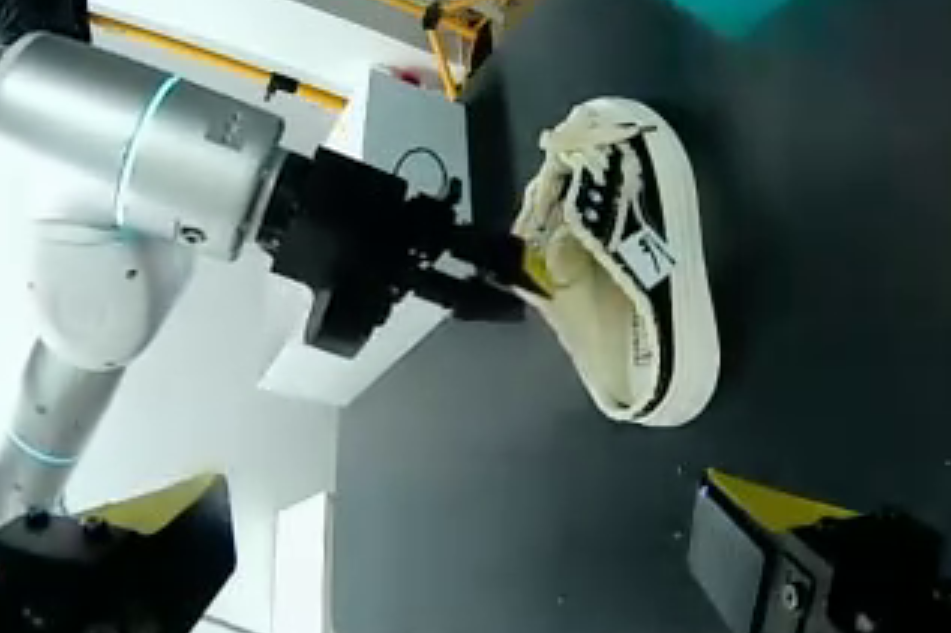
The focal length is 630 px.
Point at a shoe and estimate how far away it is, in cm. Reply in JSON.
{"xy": [619, 271], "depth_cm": 35.9}
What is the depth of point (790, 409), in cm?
31.0
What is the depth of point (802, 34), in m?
0.36
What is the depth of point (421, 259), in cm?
39.3
